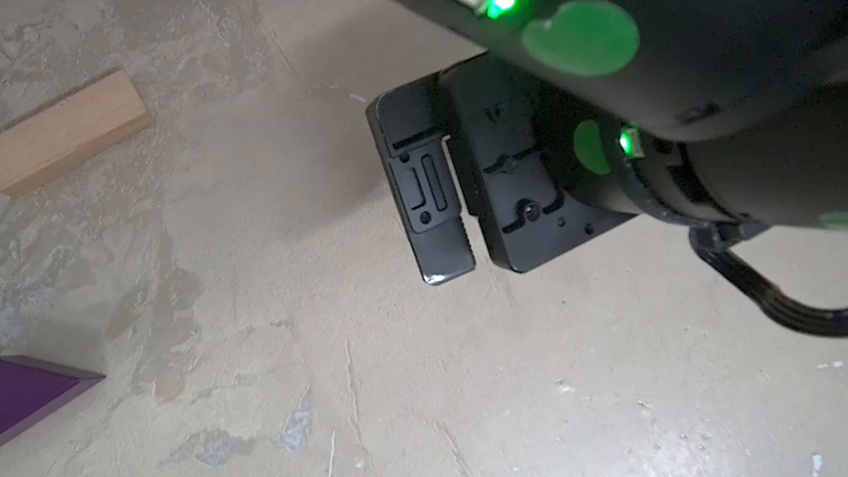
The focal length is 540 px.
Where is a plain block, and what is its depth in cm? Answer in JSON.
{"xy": [101, 114], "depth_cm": 26.6}
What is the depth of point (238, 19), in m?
0.30
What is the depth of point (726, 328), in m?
0.29
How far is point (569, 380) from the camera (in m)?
0.28
